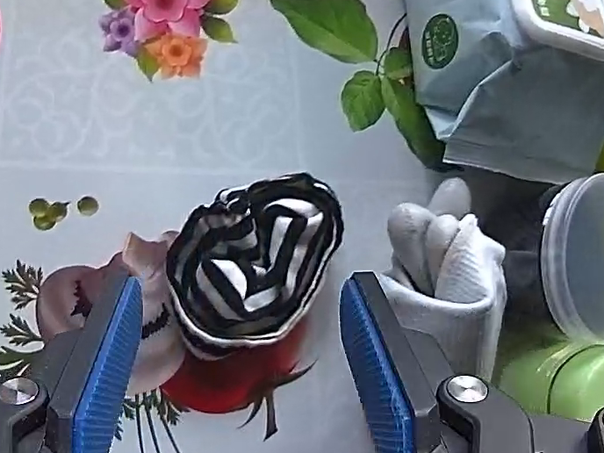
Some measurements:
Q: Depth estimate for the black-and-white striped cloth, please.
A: 7.0 inches
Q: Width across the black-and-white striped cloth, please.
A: 2.4 inches
